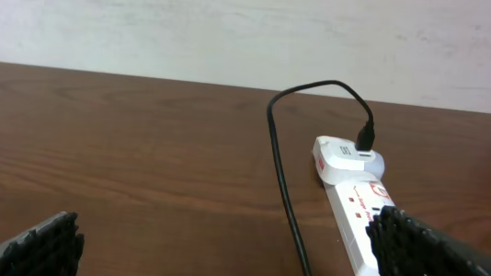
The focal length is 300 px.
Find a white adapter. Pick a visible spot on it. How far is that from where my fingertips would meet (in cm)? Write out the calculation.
Where the fingertips would meet: pixel (217, 239), depth ≈ 9.5 cm
White adapter: pixel (350, 168), depth ≈ 32.5 cm
Ahead = object depth - fingertip depth = 32.5 - 9.5 = 23.0 cm
Right of the fingertips ≈ 14.5 cm
Down from the fingertips ≈ 0.7 cm
Total distance = √(ahead² + right² + down²) = √(23.0² + 14.5² + 0.7²) = 27.2 cm
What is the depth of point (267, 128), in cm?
47.8
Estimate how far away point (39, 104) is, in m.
0.498
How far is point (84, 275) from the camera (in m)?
0.251
